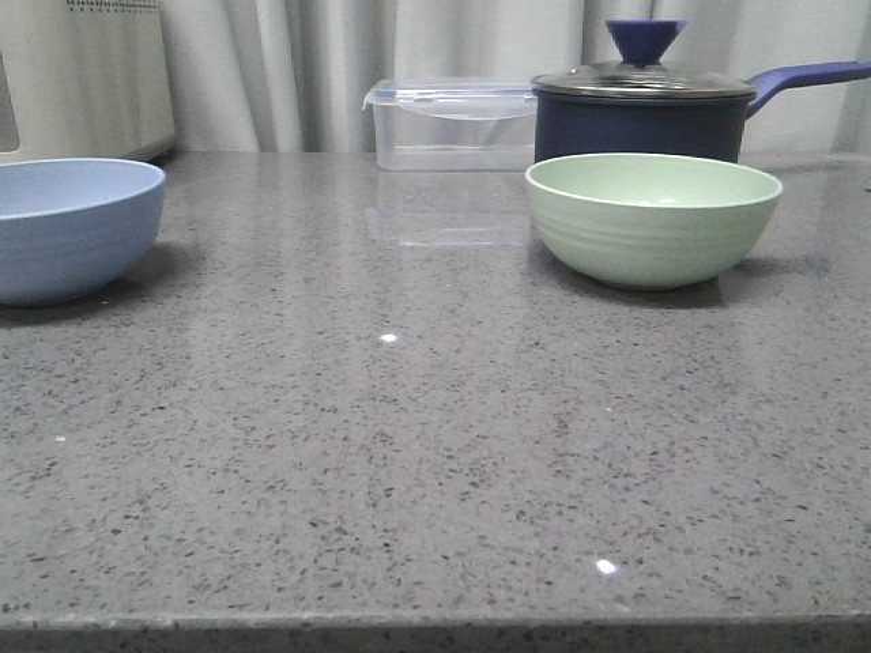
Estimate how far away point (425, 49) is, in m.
0.724
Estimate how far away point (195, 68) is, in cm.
71.1
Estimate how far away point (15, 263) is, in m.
0.303
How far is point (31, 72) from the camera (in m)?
0.482
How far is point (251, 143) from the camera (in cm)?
74.9
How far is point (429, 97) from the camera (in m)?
0.620
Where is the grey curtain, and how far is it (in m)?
(233, 61), 0.721 m
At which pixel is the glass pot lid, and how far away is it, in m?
(641, 42), 0.504 m
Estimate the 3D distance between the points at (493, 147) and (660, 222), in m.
0.497
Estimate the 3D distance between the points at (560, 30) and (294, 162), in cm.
32.3
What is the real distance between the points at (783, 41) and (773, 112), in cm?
7.5
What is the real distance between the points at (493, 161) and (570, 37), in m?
0.156
